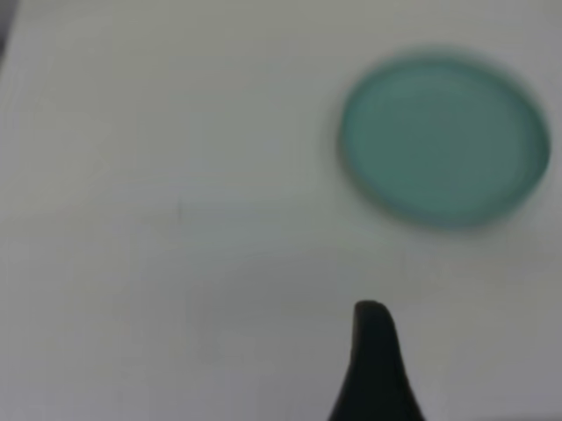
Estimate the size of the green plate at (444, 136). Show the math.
Actual size ≈ 19.8 cm
Opposite edges: (342, 113), (544, 170)
Apparent size = √((544 − 342)² + (170 − 113)²) = 210 px
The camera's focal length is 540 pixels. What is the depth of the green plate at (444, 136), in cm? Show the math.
Distance from the camera = focal length × actual size ÷ apparent size = 540 × 19.8 ÷ 210 = 50.9 cm
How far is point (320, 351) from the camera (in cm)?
43.3
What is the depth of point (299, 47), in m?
0.592
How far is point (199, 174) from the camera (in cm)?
51.8
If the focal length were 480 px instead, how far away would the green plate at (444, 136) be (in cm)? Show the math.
Distance from the camera = focal length × actual size ÷ apparent size = 480 × 19.8 ÷ 210 = 45.3 cm
